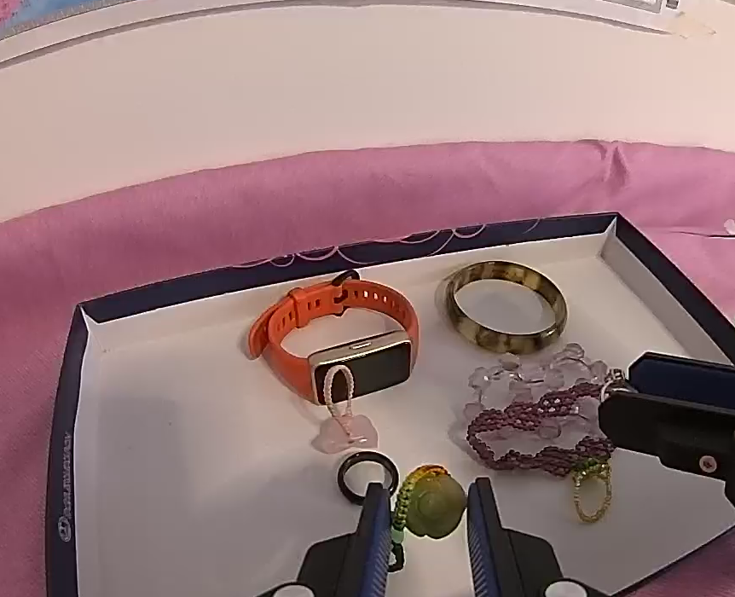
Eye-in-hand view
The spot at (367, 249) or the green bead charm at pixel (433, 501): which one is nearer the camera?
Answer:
green bead charm at pixel (433, 501)
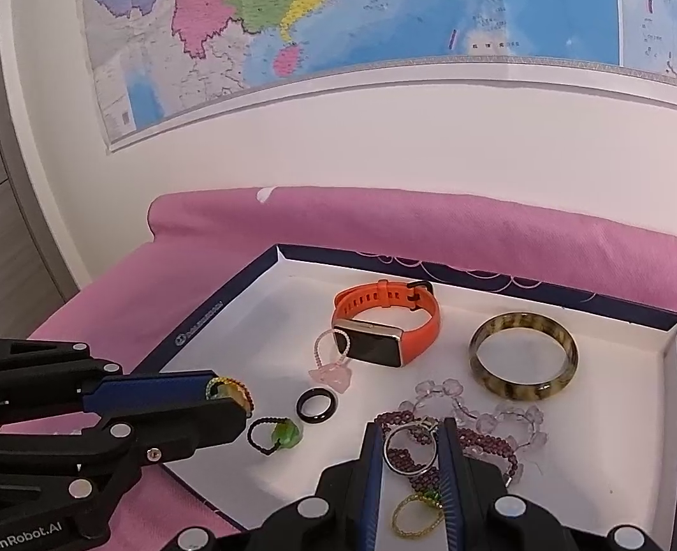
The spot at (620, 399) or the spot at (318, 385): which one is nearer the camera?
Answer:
spot at (620, 399)
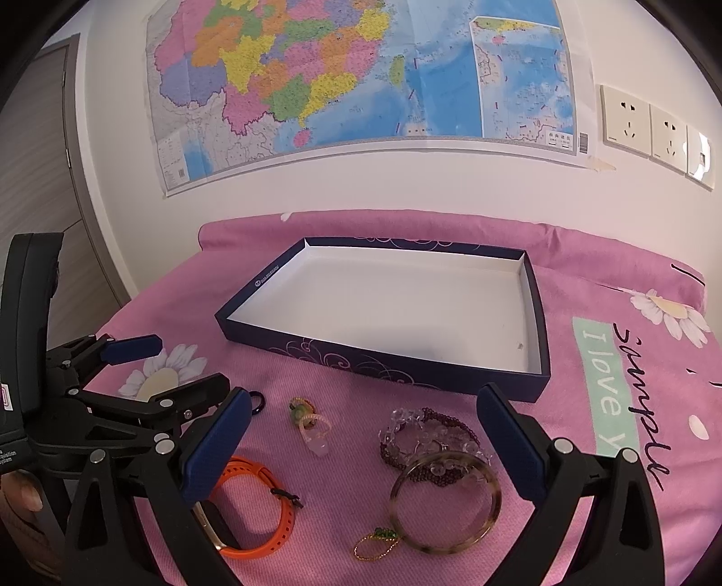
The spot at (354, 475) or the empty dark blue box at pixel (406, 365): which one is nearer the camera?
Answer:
spot at (354, 475)
